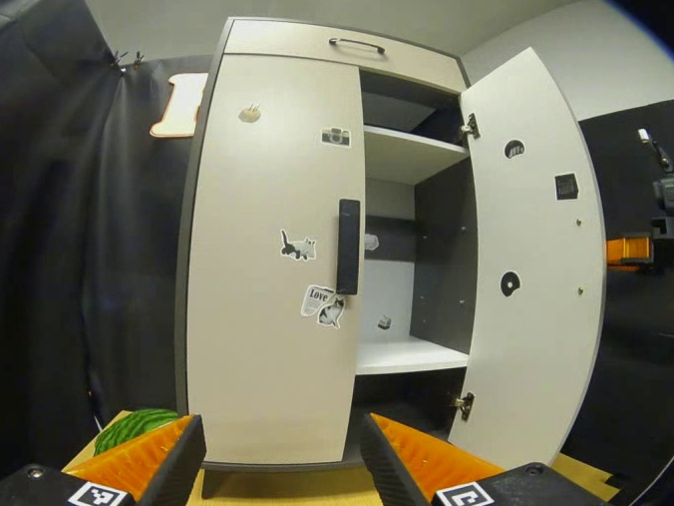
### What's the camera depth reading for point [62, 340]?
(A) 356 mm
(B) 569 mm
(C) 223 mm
B

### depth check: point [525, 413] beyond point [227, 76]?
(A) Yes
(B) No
B

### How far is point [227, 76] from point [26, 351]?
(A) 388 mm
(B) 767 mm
B

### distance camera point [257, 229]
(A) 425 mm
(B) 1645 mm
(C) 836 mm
A

